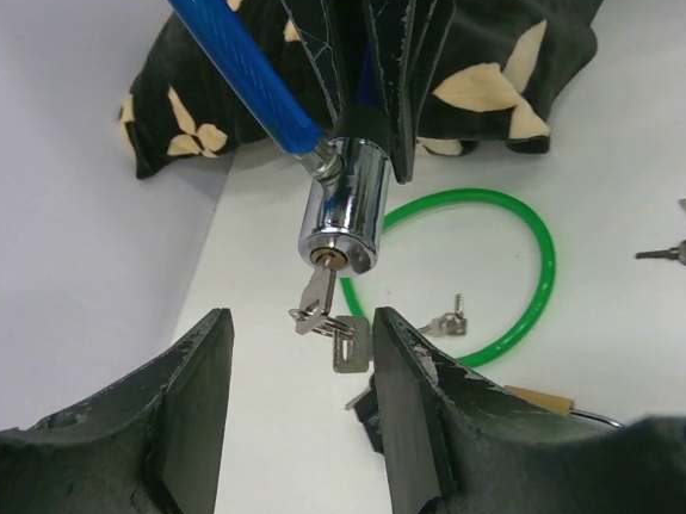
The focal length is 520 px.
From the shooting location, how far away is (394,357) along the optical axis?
0.111 meters

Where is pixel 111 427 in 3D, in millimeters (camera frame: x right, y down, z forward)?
(-32, 24, 69)

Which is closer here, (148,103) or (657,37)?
(657,37)

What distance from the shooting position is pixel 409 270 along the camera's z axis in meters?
0.541

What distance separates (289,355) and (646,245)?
0.373 meters

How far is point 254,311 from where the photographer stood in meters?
0.674

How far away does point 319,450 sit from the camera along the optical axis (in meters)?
0.515

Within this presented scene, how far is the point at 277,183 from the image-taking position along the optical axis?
2.536 ft

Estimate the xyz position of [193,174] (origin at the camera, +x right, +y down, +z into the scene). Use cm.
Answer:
(-25.5, -14.0, 86.1)

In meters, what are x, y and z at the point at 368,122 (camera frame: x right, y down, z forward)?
(0.008, -0.045, 0.174)

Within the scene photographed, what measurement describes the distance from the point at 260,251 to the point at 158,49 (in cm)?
33.7

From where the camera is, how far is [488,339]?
0.453 meters

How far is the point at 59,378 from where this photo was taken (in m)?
0.683

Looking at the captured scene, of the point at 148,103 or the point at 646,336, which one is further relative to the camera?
the point at 148,103

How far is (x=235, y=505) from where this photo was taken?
55.2cm

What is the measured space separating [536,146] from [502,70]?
0.079 metres

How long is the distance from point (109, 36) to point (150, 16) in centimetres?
9.2

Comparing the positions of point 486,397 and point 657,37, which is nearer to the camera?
point 486,397

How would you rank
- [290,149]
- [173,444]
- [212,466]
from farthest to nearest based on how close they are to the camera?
1. [290,149]
2. [212,466]
3. [173,444]

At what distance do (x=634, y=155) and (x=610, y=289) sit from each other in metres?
0.120

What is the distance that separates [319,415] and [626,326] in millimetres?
296

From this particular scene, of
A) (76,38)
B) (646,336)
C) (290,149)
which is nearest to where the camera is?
(290,149)

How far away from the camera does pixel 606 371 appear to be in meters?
0.384
